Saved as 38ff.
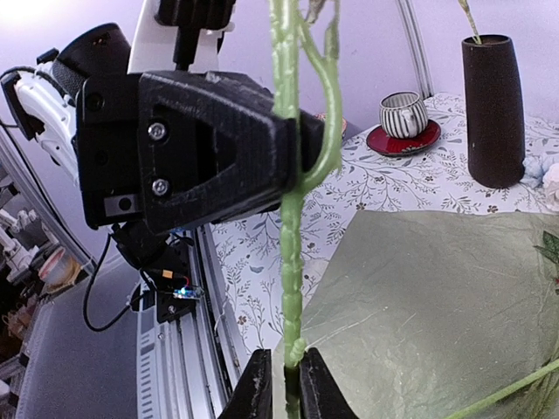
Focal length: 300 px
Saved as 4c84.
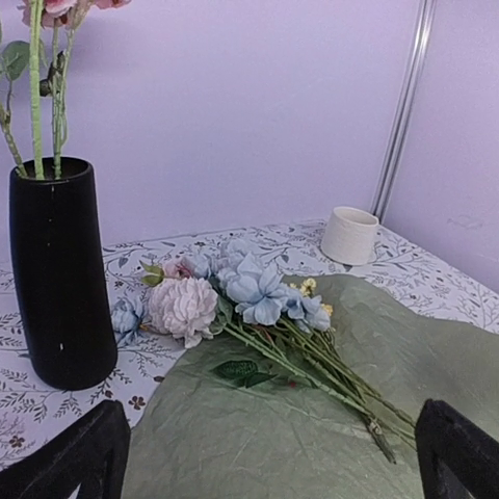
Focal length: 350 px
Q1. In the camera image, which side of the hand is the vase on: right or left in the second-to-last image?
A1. right

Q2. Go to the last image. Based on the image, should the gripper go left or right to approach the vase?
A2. left

